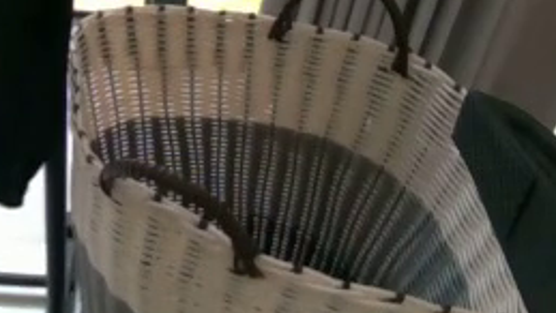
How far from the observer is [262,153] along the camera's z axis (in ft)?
3.647

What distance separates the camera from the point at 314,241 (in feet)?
3.710

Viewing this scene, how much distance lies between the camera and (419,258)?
99.6 centimetres

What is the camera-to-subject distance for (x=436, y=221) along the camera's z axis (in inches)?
38.53

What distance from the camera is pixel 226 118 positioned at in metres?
1.085

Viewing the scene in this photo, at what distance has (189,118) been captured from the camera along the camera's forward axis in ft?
3.491

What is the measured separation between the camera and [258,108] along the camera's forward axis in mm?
1092

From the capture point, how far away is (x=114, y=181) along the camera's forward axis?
661 mm
